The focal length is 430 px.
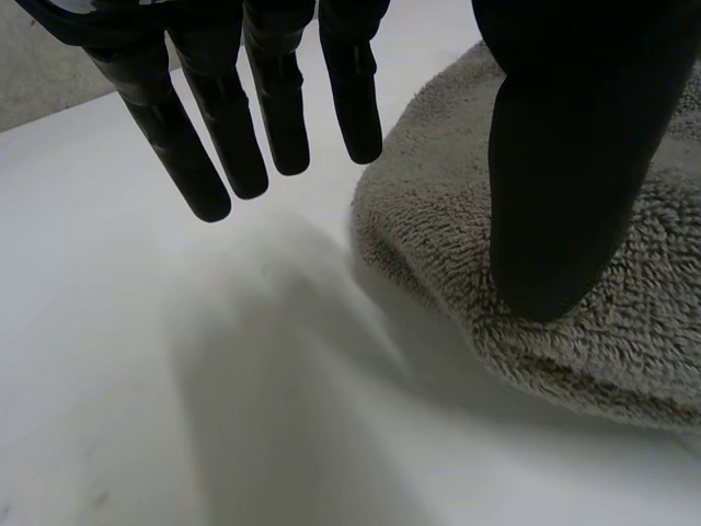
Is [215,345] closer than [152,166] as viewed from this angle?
Yes

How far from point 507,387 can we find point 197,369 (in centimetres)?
13.3

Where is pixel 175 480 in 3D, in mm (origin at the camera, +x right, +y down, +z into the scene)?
(-65, 79, 157)

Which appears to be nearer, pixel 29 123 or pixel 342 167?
pixel 342 167

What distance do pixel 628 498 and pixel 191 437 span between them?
15.2 centimetres

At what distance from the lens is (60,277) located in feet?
0.88

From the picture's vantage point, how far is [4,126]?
55.7 cm

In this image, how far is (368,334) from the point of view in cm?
19.1

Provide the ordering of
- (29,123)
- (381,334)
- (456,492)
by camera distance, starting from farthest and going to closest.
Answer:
1. (29,123)
2. (381,334)
3. (456,492)

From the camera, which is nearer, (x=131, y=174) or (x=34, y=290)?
(x=34, y=290)

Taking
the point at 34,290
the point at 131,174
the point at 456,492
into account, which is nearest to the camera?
the point at 456,492

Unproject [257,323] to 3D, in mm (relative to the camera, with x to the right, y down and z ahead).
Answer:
(-45, 28, 208)

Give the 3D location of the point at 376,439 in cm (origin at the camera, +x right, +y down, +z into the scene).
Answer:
(0.9, 6.3, 15.5)

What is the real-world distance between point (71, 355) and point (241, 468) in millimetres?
122

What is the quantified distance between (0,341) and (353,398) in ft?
0.67

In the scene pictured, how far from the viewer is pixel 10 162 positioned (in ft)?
1.44

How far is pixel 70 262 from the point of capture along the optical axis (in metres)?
0.28

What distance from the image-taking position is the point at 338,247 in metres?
0.24

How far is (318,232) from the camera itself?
0.834 feet

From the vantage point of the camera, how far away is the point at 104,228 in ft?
1.01

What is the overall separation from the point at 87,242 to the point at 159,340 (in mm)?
132

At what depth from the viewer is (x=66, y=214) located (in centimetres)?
33.3

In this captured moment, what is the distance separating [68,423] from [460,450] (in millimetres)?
165
